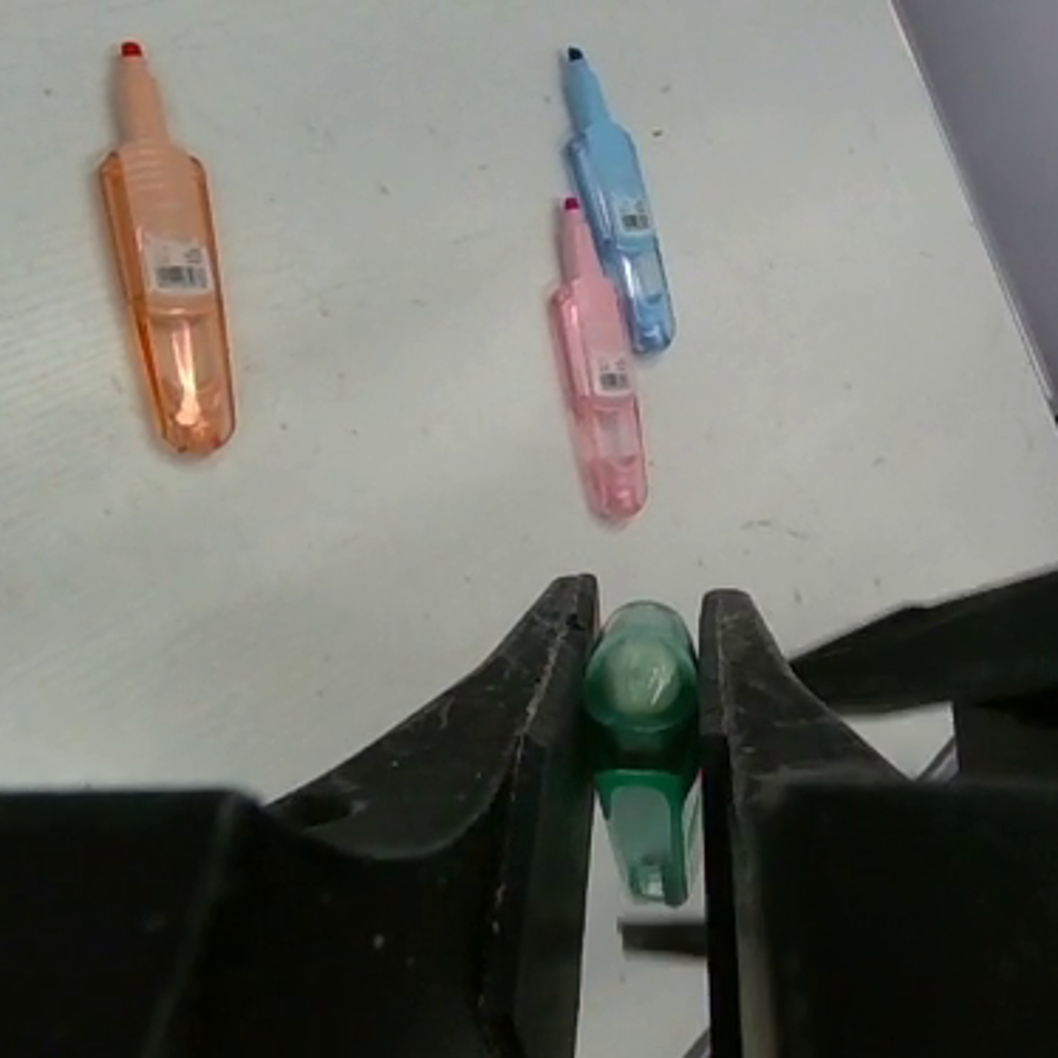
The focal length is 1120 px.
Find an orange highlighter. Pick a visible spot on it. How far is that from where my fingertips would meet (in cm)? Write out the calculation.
Where the fingertips would meet: at (654, 610), depth ~ 14.9 cm
Orange highlighter: at (154, 185), depth ~ 30.2 cm
Forward = object depth - fingertip depth = 30.2 - 14.9 = 15.3 cm
Right of the fingertips ~ -14.3 cm
Down from the fingertips ~ -9.9 cm
Straight-line distance = sqrt(forward**2 + right**2 + down**2) = sqrt(15.3**2 + (-14.3)**2 + (-9.9)**2) = 23.2 cm
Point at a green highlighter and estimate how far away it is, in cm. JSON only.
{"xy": [643, 660], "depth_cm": 11.9}
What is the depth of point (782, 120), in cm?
49.7
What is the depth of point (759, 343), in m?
0.47
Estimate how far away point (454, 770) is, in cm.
8.4
